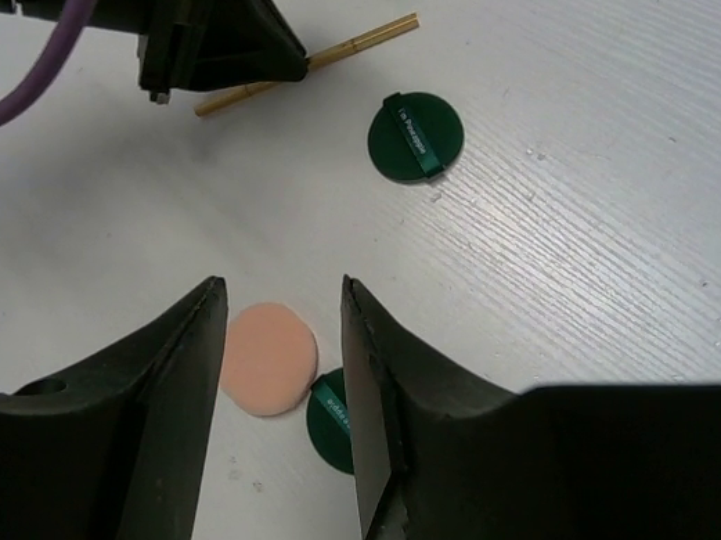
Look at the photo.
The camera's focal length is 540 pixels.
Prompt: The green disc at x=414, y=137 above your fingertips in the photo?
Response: Yes.

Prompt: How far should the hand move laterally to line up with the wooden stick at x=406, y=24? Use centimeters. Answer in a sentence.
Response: The arm's lateral step to align the jaws with the wooden stick at x=406, y=24 is 6.4 cm to the right.

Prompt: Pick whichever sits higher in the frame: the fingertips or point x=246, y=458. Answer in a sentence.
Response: The fingertips are higher in the frame.

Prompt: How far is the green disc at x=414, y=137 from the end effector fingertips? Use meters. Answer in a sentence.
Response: Right now, the green disc at x=414, y=137 is 0.170 m from the gripper tips.

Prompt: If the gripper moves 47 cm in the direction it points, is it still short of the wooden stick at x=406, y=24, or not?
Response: no

